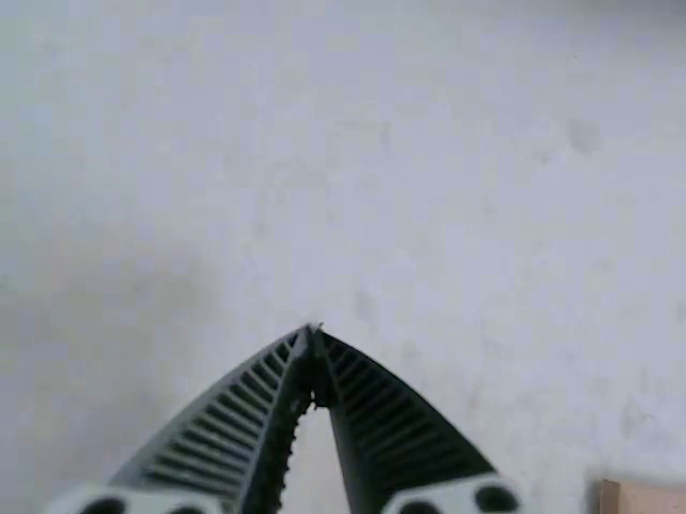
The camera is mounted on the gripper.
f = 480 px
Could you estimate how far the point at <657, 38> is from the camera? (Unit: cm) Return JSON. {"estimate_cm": 24.7}
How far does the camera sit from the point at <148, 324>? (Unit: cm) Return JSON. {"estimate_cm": 14.6}
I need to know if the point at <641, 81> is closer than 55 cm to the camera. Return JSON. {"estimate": true}
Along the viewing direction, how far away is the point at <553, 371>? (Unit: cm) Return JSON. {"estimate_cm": 18.7}
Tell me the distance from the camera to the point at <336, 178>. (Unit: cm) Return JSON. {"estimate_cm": 17.6}
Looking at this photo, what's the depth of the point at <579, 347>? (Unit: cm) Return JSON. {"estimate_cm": 19.3}
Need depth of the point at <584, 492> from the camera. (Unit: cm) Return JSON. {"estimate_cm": 18.0}
